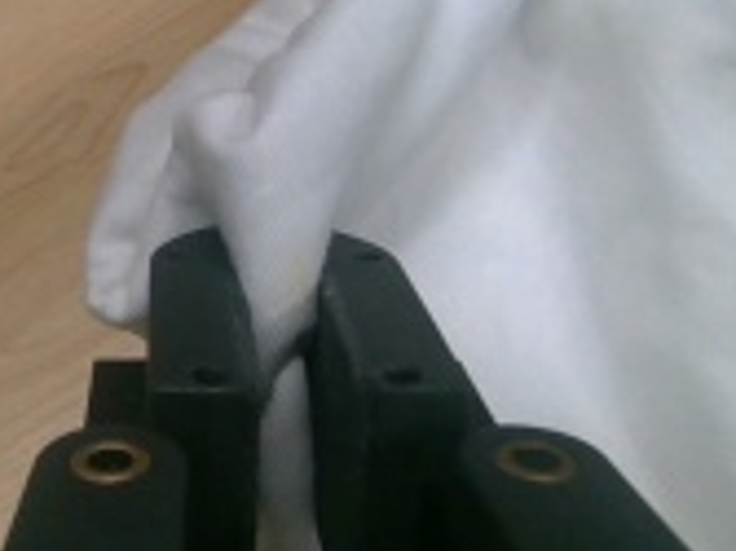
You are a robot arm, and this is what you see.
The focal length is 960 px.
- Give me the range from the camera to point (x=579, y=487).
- 7.1 cm, roughly.
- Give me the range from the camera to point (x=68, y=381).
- 26.0 cm, roughly.
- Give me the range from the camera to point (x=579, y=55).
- 12.6 cm, roughly.
